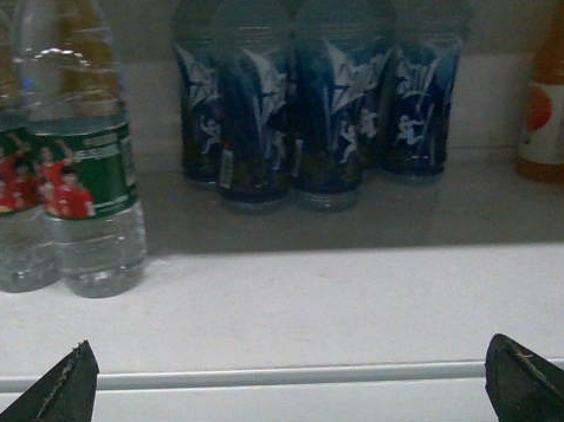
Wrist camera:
left-right and up-down from the tool axis to the bottle at pixel x=64, y=47:
Left 107 millimetres / up 39 millimetres.
